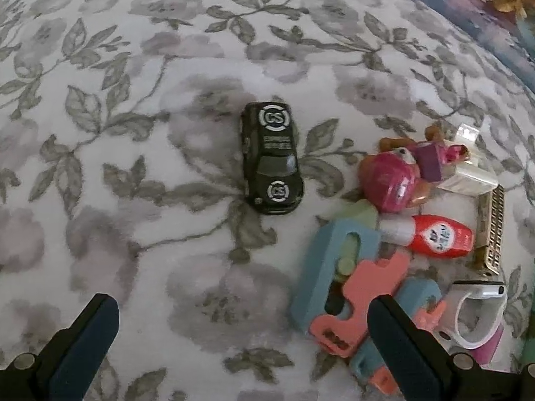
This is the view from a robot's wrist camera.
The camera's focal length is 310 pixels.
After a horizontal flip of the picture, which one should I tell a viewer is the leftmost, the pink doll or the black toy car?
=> the pink doll
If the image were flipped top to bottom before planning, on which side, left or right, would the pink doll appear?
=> right
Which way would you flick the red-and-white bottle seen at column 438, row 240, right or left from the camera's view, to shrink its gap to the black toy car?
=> left
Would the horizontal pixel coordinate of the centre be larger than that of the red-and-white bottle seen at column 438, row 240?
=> no
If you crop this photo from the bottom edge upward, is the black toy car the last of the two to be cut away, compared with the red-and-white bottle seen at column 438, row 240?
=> yes
